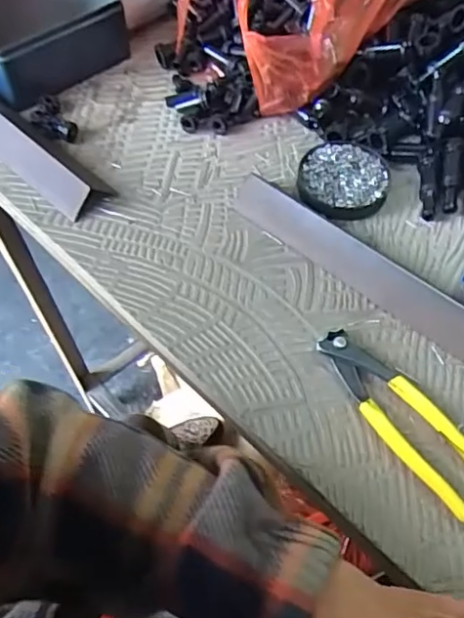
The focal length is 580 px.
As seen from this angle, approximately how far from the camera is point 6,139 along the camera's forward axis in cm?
57.2

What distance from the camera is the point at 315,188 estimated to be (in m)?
0.546

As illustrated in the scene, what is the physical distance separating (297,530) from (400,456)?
0.118 meters

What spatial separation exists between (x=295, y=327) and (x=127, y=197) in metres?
0.204

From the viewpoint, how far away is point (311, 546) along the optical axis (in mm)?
308

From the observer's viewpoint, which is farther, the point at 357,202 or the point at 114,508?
the point at 357,202

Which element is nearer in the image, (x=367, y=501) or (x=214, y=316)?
(x=367, y=501)

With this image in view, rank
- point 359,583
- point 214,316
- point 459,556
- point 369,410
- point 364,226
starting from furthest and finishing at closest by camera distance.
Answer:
1. point 364,226
2. point 214,316
3. point 369,410
4. point 459,556
5. point 359,583

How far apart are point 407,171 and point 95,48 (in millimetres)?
355

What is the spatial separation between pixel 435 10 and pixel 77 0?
1.196ft

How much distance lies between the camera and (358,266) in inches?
18.95

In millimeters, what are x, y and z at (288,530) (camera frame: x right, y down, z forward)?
(32, 124, 316)

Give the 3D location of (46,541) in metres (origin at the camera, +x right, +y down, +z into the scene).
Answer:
(-0.114, 0.144, 0.353)

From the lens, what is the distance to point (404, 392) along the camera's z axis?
424 millimetres

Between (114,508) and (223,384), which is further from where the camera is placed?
(223,384)

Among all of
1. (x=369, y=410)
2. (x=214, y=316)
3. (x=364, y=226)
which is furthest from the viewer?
(x=364, y=226)

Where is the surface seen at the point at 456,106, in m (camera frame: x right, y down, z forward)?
(0.210, -0.188, 0.554)

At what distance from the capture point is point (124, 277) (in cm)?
49.6

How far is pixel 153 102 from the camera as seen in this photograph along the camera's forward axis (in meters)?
0.635

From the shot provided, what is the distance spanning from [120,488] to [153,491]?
0.061ft

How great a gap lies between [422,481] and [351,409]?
7.2 cm

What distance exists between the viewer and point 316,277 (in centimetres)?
49.9

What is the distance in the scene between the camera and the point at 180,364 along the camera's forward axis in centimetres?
44.9
